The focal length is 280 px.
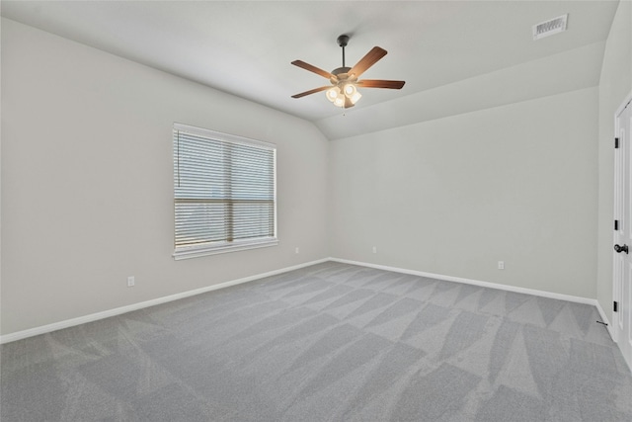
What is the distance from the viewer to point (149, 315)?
3.26m

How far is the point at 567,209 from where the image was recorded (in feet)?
12.0

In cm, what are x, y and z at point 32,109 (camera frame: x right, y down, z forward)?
(-285, -102, 277)

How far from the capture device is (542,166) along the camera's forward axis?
3.82 m

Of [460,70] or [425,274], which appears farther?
[425,274]

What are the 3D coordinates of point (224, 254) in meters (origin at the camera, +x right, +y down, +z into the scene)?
(-1.46, 0.69, 4.39)

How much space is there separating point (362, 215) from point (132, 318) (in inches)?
166

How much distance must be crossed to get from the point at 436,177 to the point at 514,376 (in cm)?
332

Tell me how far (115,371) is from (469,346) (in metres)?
3.00

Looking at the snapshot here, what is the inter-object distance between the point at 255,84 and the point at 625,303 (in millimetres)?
4695

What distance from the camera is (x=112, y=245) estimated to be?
3256 mm

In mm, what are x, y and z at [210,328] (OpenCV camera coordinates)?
(-1116, 1247, 2922)

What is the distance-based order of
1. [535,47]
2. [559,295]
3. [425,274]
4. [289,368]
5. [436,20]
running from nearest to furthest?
[289,368]
[436,20]
[535,47]
[559,295]
[425,274]

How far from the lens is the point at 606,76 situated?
118 inches

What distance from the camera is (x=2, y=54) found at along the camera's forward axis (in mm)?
2617

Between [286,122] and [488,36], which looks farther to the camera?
[286,122]

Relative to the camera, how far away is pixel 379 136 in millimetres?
5527

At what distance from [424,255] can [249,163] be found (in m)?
3.51

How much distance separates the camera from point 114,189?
3275 mm

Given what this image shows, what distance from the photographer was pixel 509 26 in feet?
8.93

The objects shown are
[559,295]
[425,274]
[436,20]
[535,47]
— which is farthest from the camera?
[425,274]

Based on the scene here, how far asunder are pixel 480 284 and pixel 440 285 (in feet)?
1.95

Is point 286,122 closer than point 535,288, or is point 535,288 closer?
point 535,288
